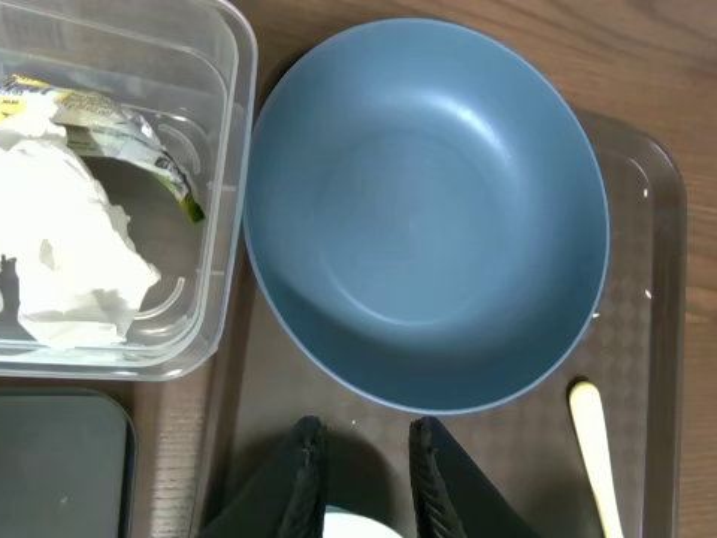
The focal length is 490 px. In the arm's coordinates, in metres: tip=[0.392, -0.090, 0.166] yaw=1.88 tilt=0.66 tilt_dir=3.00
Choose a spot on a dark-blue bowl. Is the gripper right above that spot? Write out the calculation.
Dark-blue bowl: pixel (429, 223)
Where the gripper would land: (258, 372)
Gap right in the image ≈ 0.097 m
Gap up in the image ≈ 0.087 m
Image right, in the arm's axes = (cos(yaw), sin(yaw)) = (cos(1.88), sin(1.88)) = (-0.304, 0.953)
Image up, in the arm's axes = (-sin(yaw), cos(yaw)) = (-0.953, -0.304)
Move = gap right × image right + gap up × image up = 0.097 × (-0.304, 0.953) + 0.087 × (-0.953, -0.304) = (-0.112, 0.066) m
Goal = tip + move = (0.392, -0.090) + (-0.112, 0.066) = (0.280, -0.024) m
Length of the move = √((-0.112)² + 0.066²) = 0.130 m
Lined up (within 0.02 m)? 0.130 ≥ 0.02, so no
